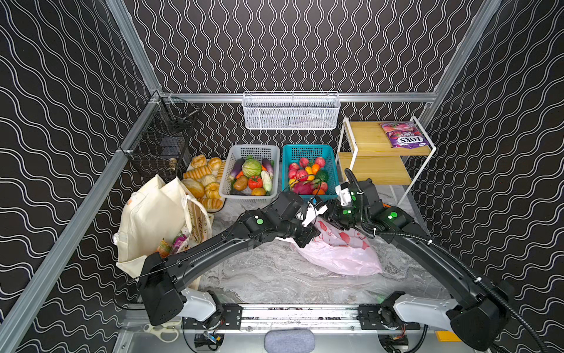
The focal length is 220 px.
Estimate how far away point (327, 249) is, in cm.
68.4
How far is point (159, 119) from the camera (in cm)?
99.0
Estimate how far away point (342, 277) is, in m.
0.851
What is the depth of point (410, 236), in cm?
48.0
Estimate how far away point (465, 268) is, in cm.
43.6
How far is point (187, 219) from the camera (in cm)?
69.0
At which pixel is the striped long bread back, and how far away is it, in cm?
(196, 173), 113.1 cm
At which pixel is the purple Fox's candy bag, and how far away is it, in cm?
(402, 134), 82.0 cm
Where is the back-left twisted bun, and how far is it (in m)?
(198, 161), 1.185 m
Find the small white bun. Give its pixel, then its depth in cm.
(206, 179), 109.7 cm
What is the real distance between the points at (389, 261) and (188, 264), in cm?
78.5
